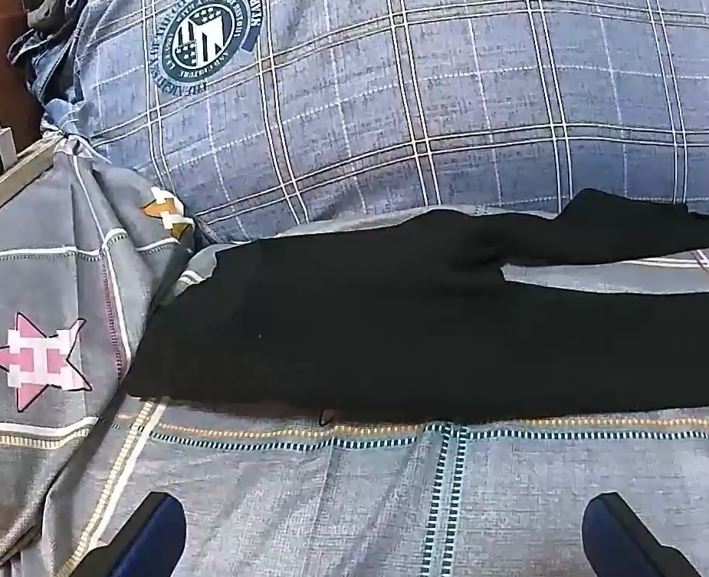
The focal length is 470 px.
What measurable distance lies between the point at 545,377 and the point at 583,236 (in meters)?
0.206

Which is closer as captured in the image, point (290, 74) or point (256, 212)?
point (290, 74)

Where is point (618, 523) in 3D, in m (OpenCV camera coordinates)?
(0.057, 0.049, 0.081)

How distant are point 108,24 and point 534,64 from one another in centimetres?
54.1

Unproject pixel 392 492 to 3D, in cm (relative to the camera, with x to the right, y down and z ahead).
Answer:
(1.9, 10.8, 23.2)

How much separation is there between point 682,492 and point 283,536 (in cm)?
22.4

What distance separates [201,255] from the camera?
1.783 feet

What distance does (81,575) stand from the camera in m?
0.066

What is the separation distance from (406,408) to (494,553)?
0.101m

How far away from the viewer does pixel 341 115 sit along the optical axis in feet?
1.667

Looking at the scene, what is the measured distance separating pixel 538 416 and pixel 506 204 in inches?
12.78

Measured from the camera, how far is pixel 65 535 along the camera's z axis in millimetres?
239

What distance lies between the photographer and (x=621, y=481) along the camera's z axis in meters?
0.210

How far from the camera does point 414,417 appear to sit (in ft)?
0.884

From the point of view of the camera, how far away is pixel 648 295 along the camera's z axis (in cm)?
31.7

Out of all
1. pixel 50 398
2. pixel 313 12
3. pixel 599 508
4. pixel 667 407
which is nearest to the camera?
pixel 599 508

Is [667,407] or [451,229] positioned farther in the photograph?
[451,229]

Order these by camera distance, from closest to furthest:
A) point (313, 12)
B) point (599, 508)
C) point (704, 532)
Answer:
point (599, 508) → point (704, 532) → point (313, 12)

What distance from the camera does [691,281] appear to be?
335 mm

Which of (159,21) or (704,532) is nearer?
(704,532)

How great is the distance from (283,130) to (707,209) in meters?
0.527

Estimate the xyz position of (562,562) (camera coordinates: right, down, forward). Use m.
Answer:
(0.102, 0.130, 0.184)

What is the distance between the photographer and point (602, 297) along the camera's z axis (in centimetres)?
31.9
